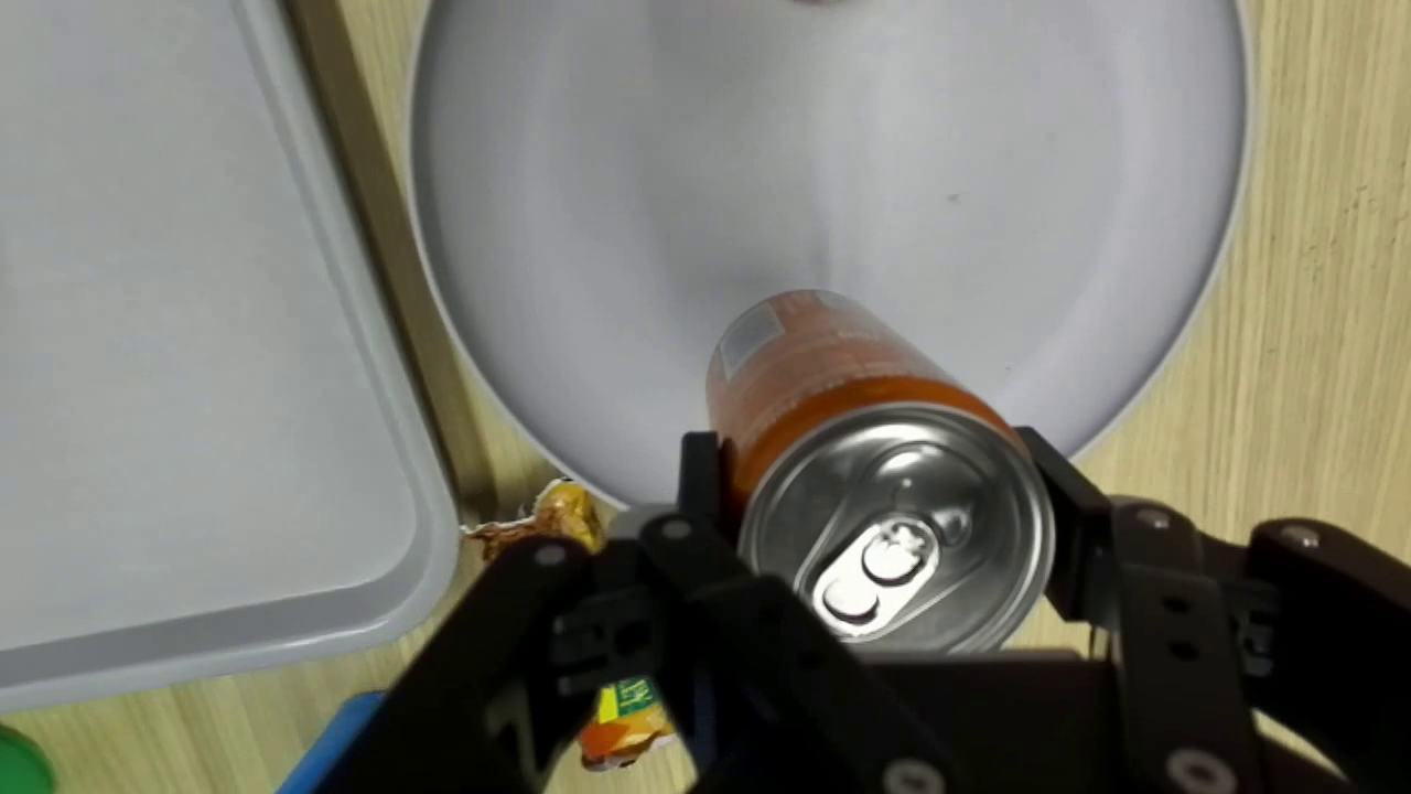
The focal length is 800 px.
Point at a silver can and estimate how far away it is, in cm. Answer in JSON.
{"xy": [898, 514], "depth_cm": 13.9}
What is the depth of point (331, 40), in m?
0.251
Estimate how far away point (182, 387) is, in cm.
28.7
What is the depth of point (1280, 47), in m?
0.259
